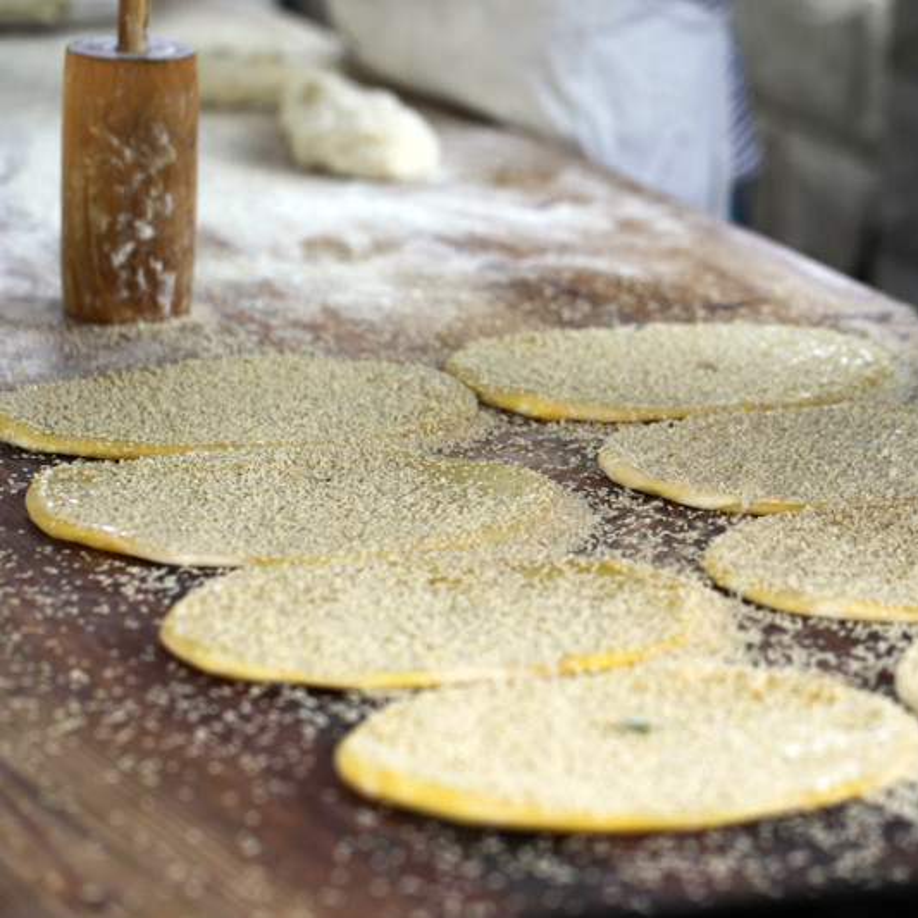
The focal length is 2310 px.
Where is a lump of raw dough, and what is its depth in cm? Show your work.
Position in the image: (355, 130)
Endpoints: (281, 102), (438, 161)
Apparent size = √((438 − 281)² + (161 − 102)²) = 168 px
True size ≈ 13.3 cm
Depth = focal length × true size / apparent size = 2310 × 13.3 / 168 = 182.9 cm
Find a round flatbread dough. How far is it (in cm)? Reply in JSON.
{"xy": [631, 748], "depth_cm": 94.7}
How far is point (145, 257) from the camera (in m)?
1.43
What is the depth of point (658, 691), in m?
0.99
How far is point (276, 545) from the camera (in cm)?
111.0
